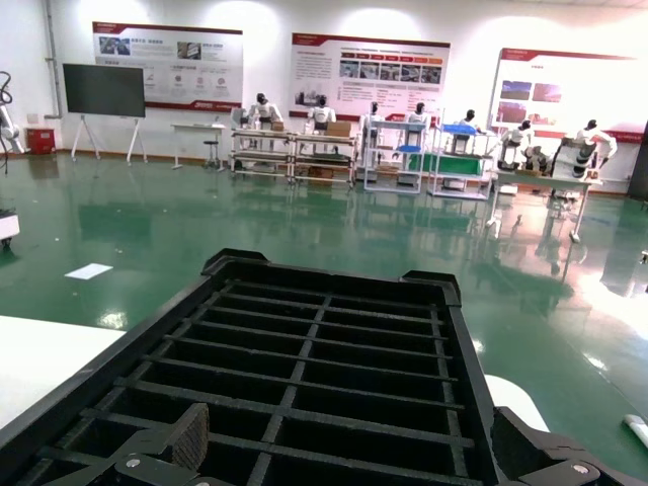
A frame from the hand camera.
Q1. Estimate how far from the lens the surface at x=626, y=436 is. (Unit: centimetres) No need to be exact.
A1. Maybe 151 centimetres.

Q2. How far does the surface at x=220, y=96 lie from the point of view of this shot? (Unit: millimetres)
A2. Estimated at 6238 millimetres.

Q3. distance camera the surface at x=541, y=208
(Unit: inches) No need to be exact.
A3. Estimated at 213 inches.

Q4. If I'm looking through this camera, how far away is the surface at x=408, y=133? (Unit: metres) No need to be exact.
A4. The depth is 5.47 metres.

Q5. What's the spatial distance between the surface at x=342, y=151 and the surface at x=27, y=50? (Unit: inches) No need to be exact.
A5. Straight line: 196 inches.

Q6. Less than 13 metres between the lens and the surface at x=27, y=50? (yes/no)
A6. yes

